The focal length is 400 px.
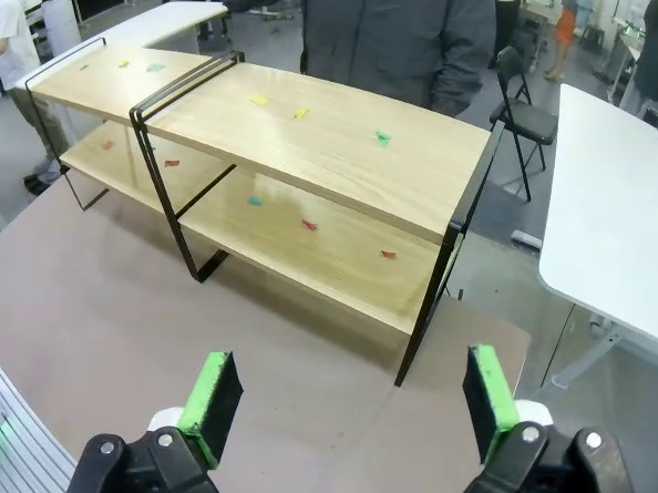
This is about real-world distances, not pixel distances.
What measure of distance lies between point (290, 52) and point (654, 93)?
9.268 ft

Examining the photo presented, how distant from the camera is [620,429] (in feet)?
3.806

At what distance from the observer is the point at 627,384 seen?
1.282m

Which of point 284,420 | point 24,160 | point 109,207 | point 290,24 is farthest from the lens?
point 290,24

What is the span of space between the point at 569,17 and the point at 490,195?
297.9 cm

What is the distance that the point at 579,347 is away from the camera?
145.4cm

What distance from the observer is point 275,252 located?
564mm

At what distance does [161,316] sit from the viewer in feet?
2.203

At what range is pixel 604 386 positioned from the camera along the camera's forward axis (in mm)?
1296

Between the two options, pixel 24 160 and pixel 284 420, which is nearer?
pixel 284 420

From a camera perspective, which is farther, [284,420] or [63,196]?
[63,196]

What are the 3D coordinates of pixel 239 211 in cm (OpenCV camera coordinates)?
(-14.1, -5.6, 62.0)

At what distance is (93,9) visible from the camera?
3898 millimetres

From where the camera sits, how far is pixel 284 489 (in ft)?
1.600

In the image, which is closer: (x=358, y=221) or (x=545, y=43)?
(x=358, y=221)

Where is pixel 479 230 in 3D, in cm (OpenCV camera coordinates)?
(75.5, -8.1, 192.1)

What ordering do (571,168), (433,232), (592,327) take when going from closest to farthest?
(433,232) → (571,168) → (592,327)

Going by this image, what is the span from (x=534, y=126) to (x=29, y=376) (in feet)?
7.918

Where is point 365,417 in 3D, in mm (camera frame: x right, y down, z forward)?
(53, 255, 561)

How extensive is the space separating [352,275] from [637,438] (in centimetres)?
151.3

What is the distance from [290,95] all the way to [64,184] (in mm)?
796

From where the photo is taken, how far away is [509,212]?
2012 millimetres

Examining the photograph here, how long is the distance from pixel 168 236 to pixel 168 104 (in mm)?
373
